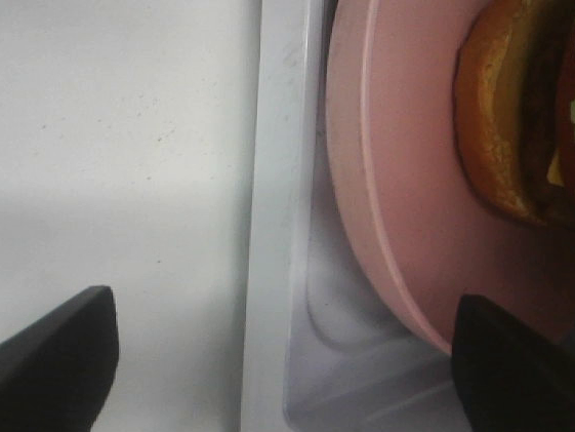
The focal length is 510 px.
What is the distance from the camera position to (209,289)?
0.207 m

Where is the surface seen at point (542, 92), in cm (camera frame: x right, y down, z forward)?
(9.2, -4.5, 18.5)

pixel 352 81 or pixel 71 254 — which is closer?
pixel 352 81

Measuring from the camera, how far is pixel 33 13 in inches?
6.29

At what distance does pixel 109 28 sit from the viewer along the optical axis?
0.172 meters

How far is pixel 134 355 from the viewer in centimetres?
19.4

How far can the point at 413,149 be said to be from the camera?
0.640ft

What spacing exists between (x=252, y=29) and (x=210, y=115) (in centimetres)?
3.8

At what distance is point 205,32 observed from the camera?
190 millimetres

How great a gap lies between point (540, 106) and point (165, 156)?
0.452ft

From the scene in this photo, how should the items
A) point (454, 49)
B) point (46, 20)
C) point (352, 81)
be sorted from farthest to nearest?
point (454, 49) → point (46, 20) → point (352, 81)

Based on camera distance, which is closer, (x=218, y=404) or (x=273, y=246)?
(x=273, y=246)

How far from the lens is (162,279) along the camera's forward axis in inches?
7.68

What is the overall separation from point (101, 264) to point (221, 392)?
0.077 m

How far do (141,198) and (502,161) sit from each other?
0.135m

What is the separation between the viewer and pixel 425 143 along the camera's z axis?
0.199 meters

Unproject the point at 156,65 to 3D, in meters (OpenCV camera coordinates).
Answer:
(-0.047, -0.054, 0.182)

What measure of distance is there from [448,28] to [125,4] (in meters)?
0.119

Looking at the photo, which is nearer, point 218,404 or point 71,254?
point 71,254

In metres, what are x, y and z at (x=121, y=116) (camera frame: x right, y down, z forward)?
(-0.058, -0.035, 0.178)

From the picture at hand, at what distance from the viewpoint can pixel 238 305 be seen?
0.215 meters

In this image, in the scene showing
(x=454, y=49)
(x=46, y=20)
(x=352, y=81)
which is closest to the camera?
(x=352, y=81)

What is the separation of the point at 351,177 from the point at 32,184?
4.01 inches
